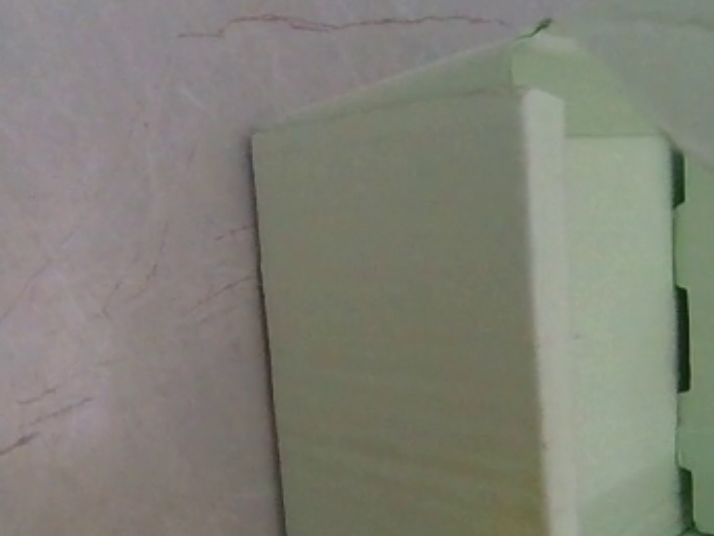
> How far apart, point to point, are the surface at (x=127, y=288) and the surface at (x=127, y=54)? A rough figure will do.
27 millimeters
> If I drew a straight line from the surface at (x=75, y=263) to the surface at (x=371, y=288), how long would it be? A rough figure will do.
34 millimeters
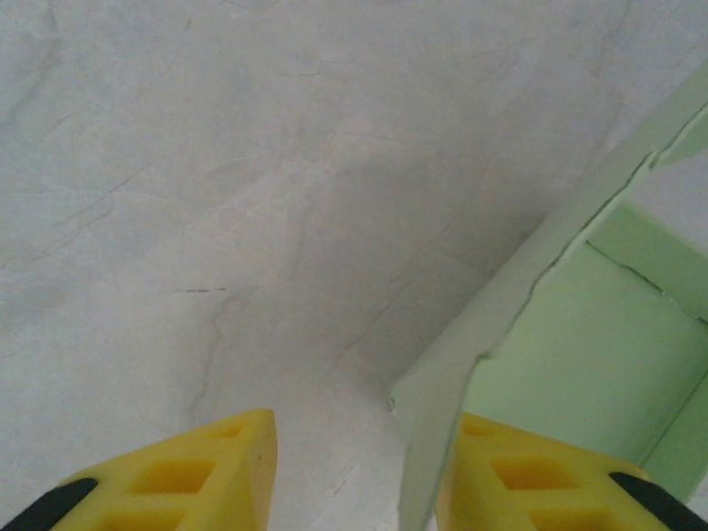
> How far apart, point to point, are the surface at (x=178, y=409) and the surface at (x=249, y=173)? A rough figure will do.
113 millimeters
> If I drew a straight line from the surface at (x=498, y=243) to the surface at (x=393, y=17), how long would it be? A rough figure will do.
137 millimeters
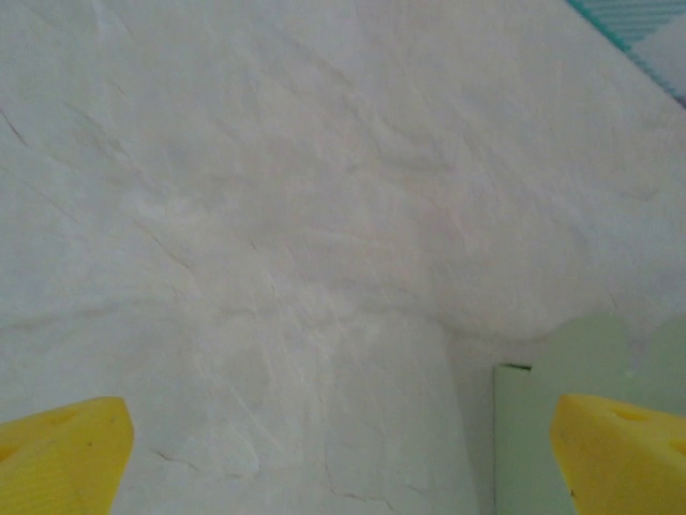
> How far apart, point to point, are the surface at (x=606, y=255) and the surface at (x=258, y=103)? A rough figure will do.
319 millimeters
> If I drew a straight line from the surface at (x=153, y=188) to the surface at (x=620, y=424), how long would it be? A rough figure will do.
238 millimeters
